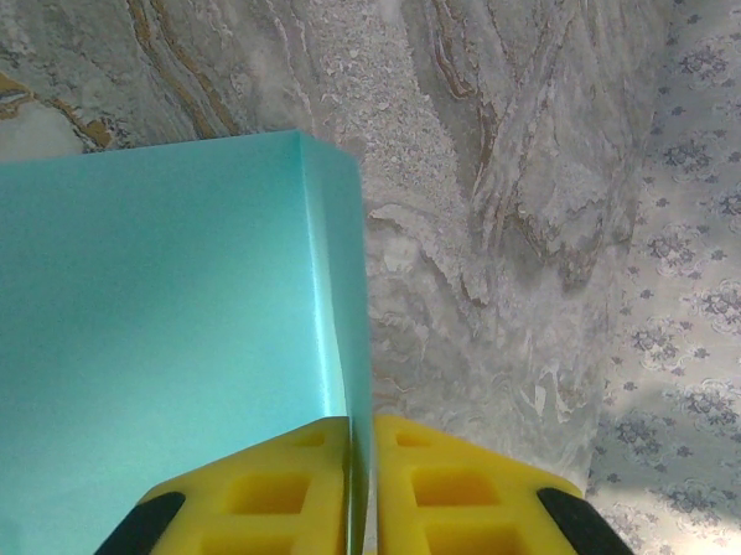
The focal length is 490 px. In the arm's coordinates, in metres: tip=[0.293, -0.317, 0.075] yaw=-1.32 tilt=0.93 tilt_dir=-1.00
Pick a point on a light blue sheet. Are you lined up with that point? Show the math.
Light blue sheet: pixel (159, 301)
Going straight down, the gripper lands at: (189, 366)
Gap right in the picture: about -0.006 m
Gap up in the picture: about 0.019 m
Picture right, in the arm's axes = (cos(yaw), sin(yaw)) = (cos(-1.32), sin(-1.32)) = (0.248, -0.969)
Picture up, in the arm's axes = (-sin(yaw), cos(yaw)) = (0.969, 0.248)
Move = gap right * picture right + gap up * picture up = -0.006 * (0.248, -0.969) + 0.019 * (0.969, 0.248) = (0.017, 0.011) m
Goal = tip + move = (0.293, -0.317) + (0.017, 0.011) = (0.310, -0.306) m
Length of the move = sqrt(0.017^2 + 0.011^2) = 0.02025 m
Lined up (within 0.02 m)? 0.02025 >= 0.02, so no
